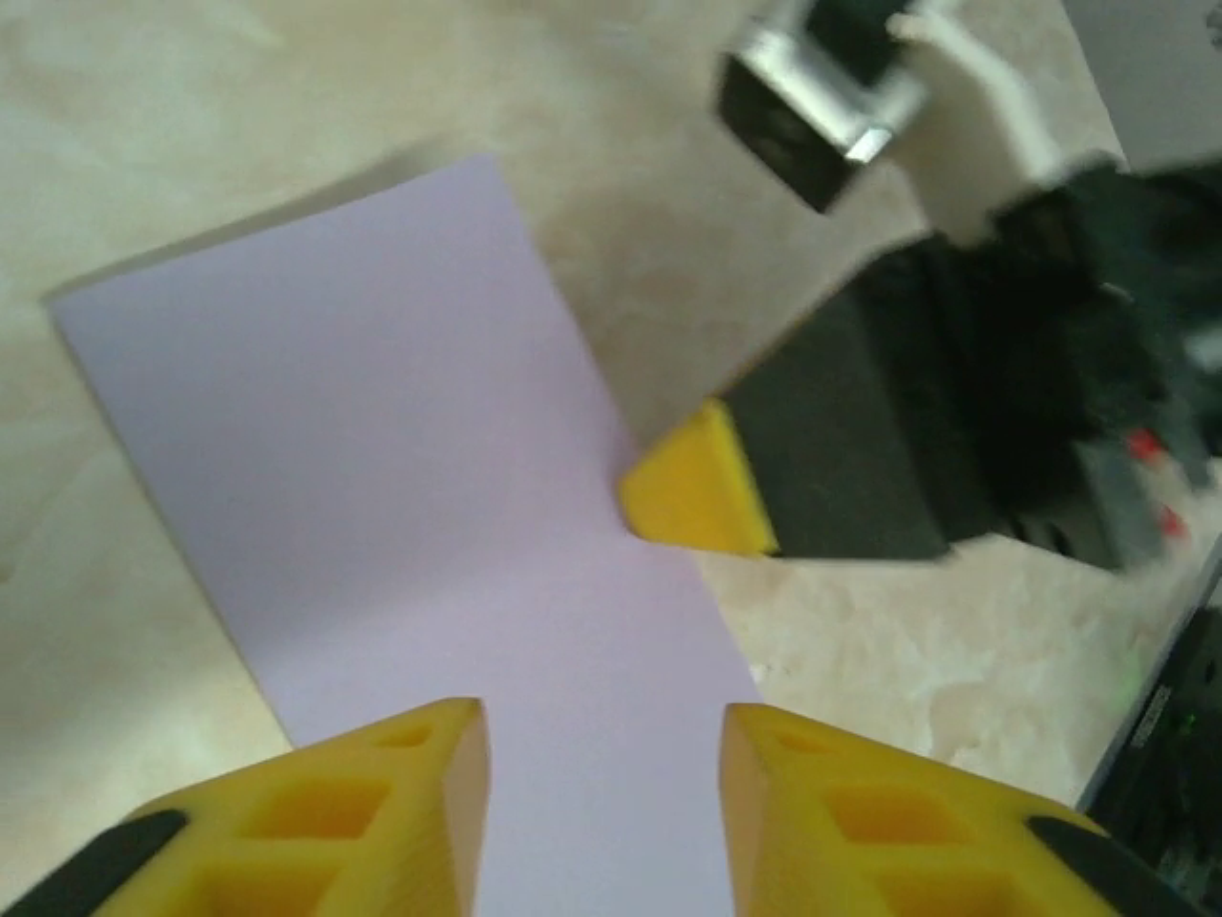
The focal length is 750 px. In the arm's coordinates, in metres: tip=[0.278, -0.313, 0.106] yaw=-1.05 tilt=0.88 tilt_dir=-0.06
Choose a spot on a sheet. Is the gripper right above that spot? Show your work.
Sheet: pixel (382, 440)
Going straight down, the gripper lands at: (374, 697)
Offset right in the picture ≈ -0.003 m
Offset up in the picture ≈ 0.059 m
Picture right, in the arm's axes = (cos(yaw), sin(yaw)) = (cos(-1.05), sin(-1.05)) = (0.498, -0.867)
Picture up, in the arm's axes = (-sin(yaw), cos(yaw)) = (0.867, 0.498)
Move = offset right × picture right + offset up × picture up = -0.003 × (0.498, -0.867) + 0.059 × (0.867, 0.498) = (0.050, 0.032) m
New position = tip + move = (0.278, -0.313) + (0.050, 0.032) = (0.328, -0.281) m
Distance to move = √(0.050² + 0.032²) = 0.059 m
Lined up (within 0.02 m)? 0.059 ≥ 0.02, so no
